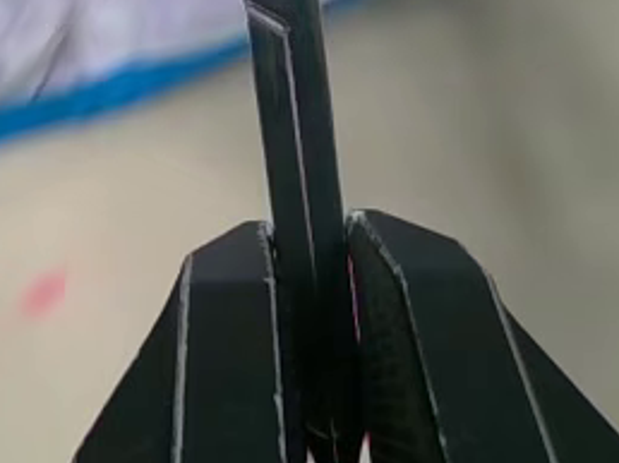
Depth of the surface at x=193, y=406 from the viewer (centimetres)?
About 6.6 centimetres.

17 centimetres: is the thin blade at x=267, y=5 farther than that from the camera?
No.

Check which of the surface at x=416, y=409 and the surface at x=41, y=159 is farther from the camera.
The surface at x=41, y=159.

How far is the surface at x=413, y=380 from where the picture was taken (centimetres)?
About 7.0 centimetres.

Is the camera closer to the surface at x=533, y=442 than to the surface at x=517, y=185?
Yes.

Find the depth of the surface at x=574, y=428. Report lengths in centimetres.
About 6.8 centimetres.

